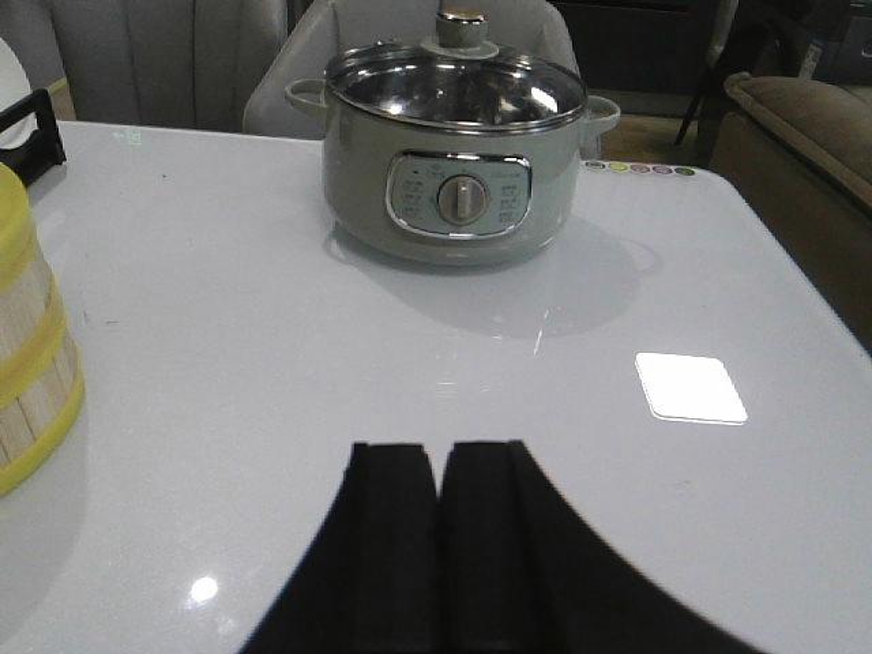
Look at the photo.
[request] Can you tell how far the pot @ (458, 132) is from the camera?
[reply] I'd say 52.0 centimeters.
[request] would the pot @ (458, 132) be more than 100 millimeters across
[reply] Yep
